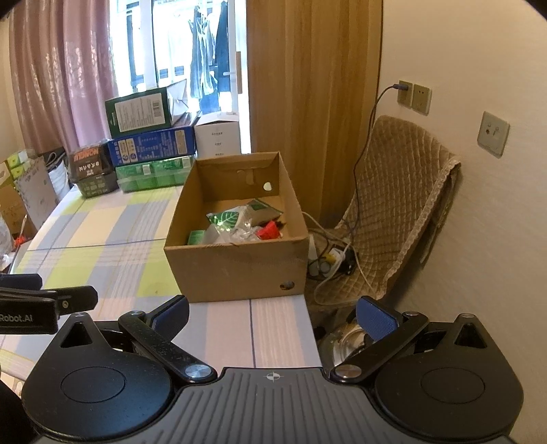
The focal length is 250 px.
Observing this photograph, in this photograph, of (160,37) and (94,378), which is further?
(160,37)

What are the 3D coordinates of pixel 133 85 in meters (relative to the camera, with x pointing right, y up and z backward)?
(-1.049, 1.130, -1.456)

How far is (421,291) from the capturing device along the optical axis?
0.756 metres

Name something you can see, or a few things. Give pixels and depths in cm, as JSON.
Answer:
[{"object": "cardboard box", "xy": [236, 270], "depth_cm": 37.4}]

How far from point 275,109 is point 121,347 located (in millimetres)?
893

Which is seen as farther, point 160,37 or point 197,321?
point 160,37

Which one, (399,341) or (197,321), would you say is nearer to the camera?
(399,341)

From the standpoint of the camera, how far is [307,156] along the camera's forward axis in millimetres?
962

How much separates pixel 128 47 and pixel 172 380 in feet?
6.646

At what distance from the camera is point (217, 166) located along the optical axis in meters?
0.597

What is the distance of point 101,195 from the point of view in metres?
0.724

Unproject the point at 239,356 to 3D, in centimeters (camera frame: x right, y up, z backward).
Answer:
(-5.0, -17.5, -34.3)

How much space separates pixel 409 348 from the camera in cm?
6.7

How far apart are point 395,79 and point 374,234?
0.573 meters

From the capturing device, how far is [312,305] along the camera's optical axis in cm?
78.9

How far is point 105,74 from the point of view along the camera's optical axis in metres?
1.134

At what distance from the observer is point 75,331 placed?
6.4 cm

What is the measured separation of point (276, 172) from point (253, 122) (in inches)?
13.04
